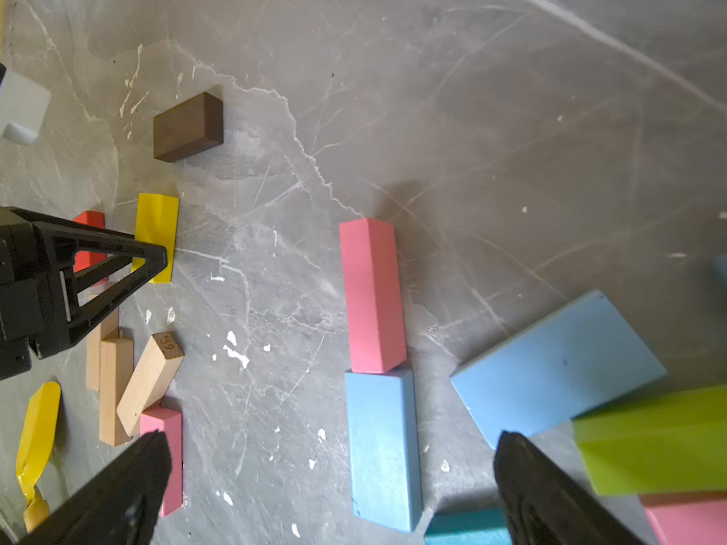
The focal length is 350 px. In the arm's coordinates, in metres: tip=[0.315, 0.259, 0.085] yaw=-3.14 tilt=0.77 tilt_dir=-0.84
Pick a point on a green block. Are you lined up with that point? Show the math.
Green block: pixel (696, 434)
Spot straight below the gripper: (408, 391)
Offset right in the image ≈ 0.084 m
Offset up in the image ≈ 0.007 m, ignoring height (the point only appears below the landing spot because of the viewpoint)
Image right, in the arm's axes = (cos(yaw), sin(yaw)) = (cos(-3.14), sin(-3.14)) = (-1.000, -0.002)
Image up, in the arm's axes = (-sin(yaw), cos(yaw)) = (0.002, -1.000)
Move = offset right × image right + offset up × image up = 0.084 × (-1.000, -0.002) + 0.007 × (0.002, -1.000) = (-0.084, -0.007) m
New position = tip + move = (0.315, 0.259) + (-0.084, -0.007) = (0.231, 0.252) m
Length of the move = √((-0.084)² + (-0.007)²) = 0.084 m
Lined up (within 0.02 m)? 0.084 ≥ 0.02, so no
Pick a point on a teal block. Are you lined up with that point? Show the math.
Teal block: pixel (466, 536)
Spot straight below the gripper: (408, 391)
Offset right in the image ≈ 0.022 m
Offset up in the image ≈ -0.046 m
Image right, in the arm's axes = (cos(yaw), sin(yaw)) = (cos(-3.14), sin(-3.14)) = (-1.000, -0.002)
Image up, in the arm's axes = (-sin(yaw), cos(yaw)) = (0.002, -1.000)
Move = offset right × image right + offset up × image up = 0.022 × (-1.000, -0.002) + (-0.046) × (0.002, -1.000) = (-0.022, 0.046) m
New position = tip + move = (0.315, 0.259) + (-0.022, 0.046) = (0.293, 0.305) m
Length of the move = √((-0.022)² + 0.046²) = 0.051 m
Lined up (within 0.02 m)? 0.051 ≥ 0.02, so no
